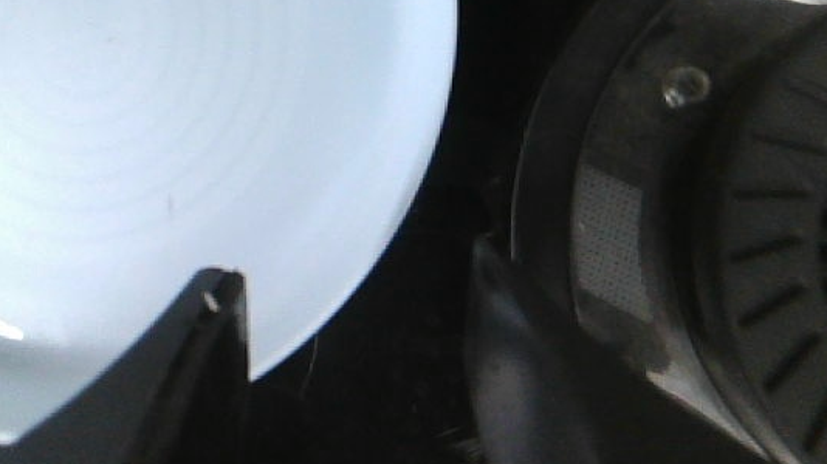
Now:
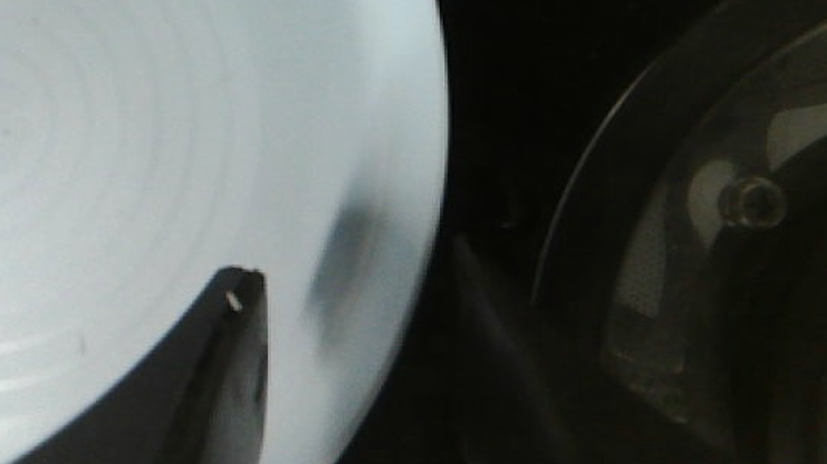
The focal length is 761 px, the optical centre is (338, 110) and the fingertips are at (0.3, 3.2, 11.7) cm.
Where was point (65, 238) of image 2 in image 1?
[156, 128]
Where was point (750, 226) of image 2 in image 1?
[683, 102]
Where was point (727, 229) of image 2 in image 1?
[666, 106]
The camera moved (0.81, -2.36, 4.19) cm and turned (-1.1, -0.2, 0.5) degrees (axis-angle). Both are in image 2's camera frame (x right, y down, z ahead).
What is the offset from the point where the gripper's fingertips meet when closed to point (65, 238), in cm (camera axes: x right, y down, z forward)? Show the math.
Match in image 1: (156, 128)
Lens distortion: small
With the camera's turn undone = (156, 128) rotated by (1.1, 0.2, -0.5) degrees = (159, 115)
Disparity in y = 115 - 238 = -123 px
Pixels from centre = 115 - 110 = 5 px
Depth = (focal length * move down - pixels from centre * move ahead) / disparity = (761 * (-2.36) - 5 * 4.19) / (-123) = (-1795.96 - 20.95) / (-123) = -1816.91 / (-123) = 14.8 cm
Right of the camera = (x - centre x) * depth / focal length = (65 - 338) * 14.8 / 761 = -5.3 cm
Down from the camera = (y - centre y) * depth / focal length = (238 - 110) * 14.8 / 761 = 2.5 cm
Offset = (right, down, depth) - fingertips = (-5.3, 2.5, 14.8) - (0.3, 3.2, 11.7) = (-5.6, -0.7, 3.1) cm
Between the fingers? no
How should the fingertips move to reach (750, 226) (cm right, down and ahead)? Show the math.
Match in image 1: (683, 102)
Lens distortion: small
With the camera's turn undone = (683, 102) rotated by (1.1, 0.2, -0.5) degrees = (686, 84)
Disparity in y = 84 - 226 = -142 px
Pixels from centre = 84 - 110 = -26 px
Depth = (focal length * move down - pixels from centre * move ahead) / disparity = (761 * (-2.36) - (-26) * 4.19) / (-142) = (-1795.96 - (-108.94)) / (-142) = -1687.02 / (-142) = 11.9 cm
Right of the camera = (x - centre x) * depth / focal length = (750 - 338) * 11.9 / 761 = 6.4 cm
Down from the camera = (y - centre y) * depth / focal length = (226 - 110) * 11.9 / 761 = 1.8 cm
Offset = (right, down, depth) - fingertips = (6.4, 1.8, 11.9) - (0.3, 3.2, 11.7) = (6.1, -1.4, 0.2) cm
Between the fingers? no
